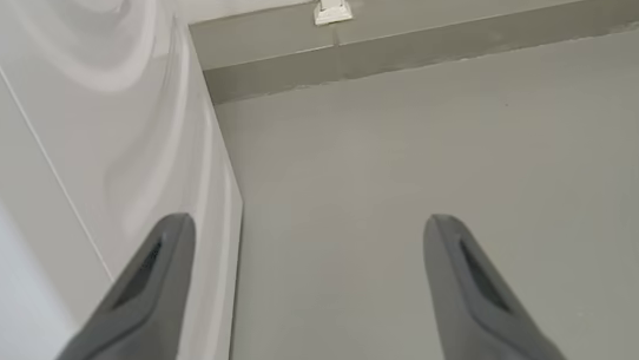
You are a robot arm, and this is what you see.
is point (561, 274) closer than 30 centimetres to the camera No.
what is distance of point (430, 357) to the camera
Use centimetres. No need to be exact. 60 centimetres.
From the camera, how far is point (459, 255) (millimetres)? 97 millimetres.
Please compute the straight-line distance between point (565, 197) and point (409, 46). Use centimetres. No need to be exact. 46 centimetres.
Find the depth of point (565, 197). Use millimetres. 758 millimetres.
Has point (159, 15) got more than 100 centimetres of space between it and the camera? No.
